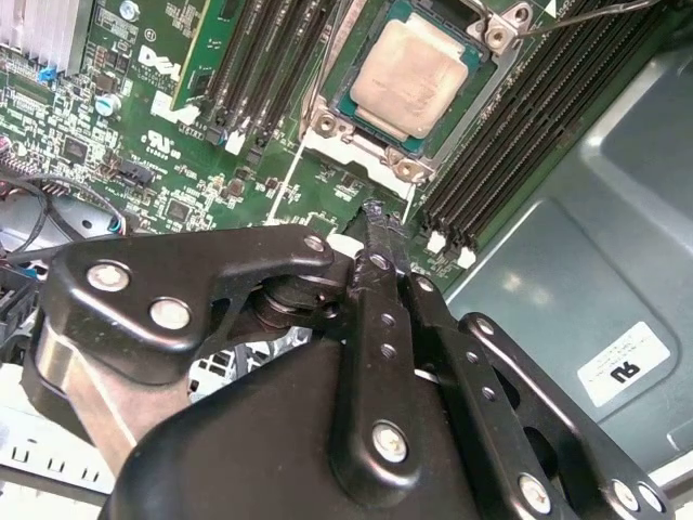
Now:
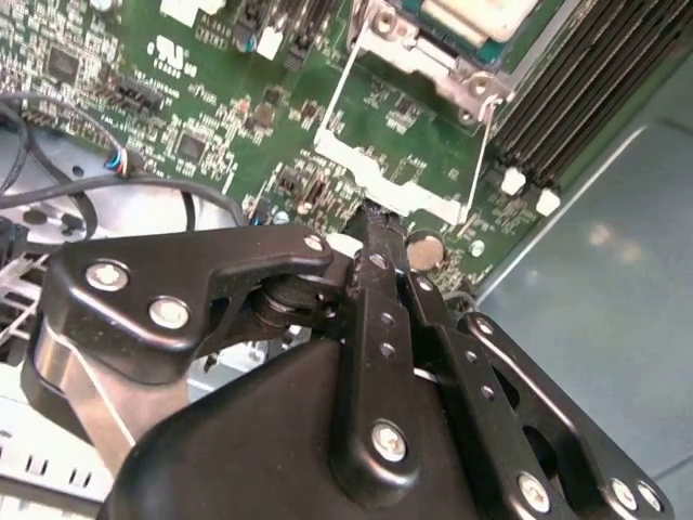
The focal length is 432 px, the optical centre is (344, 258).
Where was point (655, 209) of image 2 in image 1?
[538, 273]
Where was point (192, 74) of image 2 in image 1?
[177, 157]
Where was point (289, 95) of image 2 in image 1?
[255, 173]
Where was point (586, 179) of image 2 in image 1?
[500, 237]
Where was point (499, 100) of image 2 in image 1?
[423, 178]
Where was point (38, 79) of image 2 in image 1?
[55, 160]
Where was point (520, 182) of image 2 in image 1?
[441, 243]
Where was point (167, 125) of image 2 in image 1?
[158, 194]
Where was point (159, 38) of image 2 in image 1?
[150, 132]
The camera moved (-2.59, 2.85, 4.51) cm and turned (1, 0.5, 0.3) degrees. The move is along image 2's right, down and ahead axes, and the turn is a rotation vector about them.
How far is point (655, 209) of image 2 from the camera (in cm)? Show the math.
Match in image 1: (538, 273)
Lens distortion: small
Corrected for the turn = (538, 273) rotated by (-1, -0.5, -0.3) degrees = (534, 279)
Disparity in x = 534 - 655 = -121 px
Pixels from centre = 534 - 344 = 190 px
Depth = (focal length * move right - pixels from centre * move ahead) / disparity = (432 * (-2.59) - 190 * 4.51) / (-121) = (-1118.88 - 856.9) / (-121) = -1975.78 / (-121) = 16.3 cm
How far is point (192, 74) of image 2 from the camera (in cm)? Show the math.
Match in image 1: (177, 157)
Lens distortion: small
Corrected for the turn = (177, 157) rotated by (-1, -0.5, -0.3) degrees = (173, 165)
Disparity in y = 165 - 74 = 91 px
Pixels from centre = 165 - 258 = -93 px
Depth = (focal length * move down - pixels from centre * move ahead) / disparity = (432 * 2.85 - (-93) * 4.51) / 91 = (1231.2 - (-419.43)) / 91 = 1650.63 / 91 = 18.1 cm
